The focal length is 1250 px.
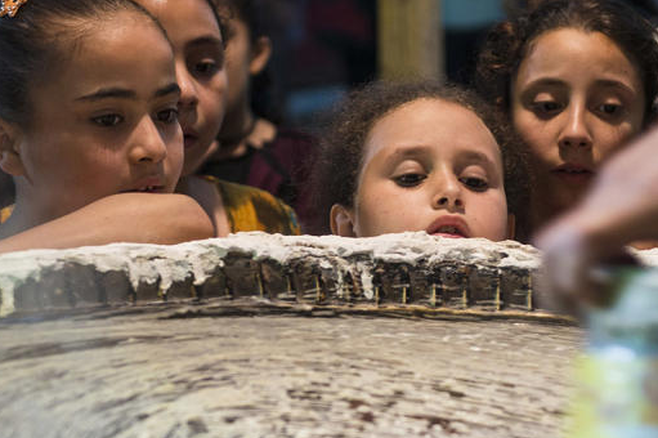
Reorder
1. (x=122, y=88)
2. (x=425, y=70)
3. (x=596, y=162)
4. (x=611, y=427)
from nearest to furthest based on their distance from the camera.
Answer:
(x=611, y=427) < (x=122, y=88) < (x=596, y=162) < (x=425, y=70)

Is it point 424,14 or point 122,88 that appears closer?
point 122,88

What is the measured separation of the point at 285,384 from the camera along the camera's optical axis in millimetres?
1018

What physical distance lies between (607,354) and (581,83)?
1.41 m

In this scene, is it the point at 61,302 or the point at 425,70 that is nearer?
the point at 61,302

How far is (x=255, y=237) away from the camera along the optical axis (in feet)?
4.46

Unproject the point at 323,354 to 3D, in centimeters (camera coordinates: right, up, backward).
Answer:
(0, -12, -111)

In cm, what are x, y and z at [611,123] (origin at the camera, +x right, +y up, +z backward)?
(45, 15, -200)

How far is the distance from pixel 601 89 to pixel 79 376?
1243 millimetres

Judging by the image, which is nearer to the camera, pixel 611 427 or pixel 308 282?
pixel 611 427

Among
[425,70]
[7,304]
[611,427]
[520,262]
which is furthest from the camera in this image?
[425,70]

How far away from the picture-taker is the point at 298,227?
84.3 inches

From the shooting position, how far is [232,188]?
211 cm

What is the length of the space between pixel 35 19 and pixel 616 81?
897mm

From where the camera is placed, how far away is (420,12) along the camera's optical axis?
3.63m

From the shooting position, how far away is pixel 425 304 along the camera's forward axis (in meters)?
1.34

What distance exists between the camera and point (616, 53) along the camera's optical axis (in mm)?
2013

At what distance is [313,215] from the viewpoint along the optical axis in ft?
7.01

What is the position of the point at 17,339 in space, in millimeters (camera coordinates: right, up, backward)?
(-262, -102, -1064)

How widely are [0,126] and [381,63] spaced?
2119mm

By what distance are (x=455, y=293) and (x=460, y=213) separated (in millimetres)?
376

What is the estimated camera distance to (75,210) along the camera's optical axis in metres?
1.62

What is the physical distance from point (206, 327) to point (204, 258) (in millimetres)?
122
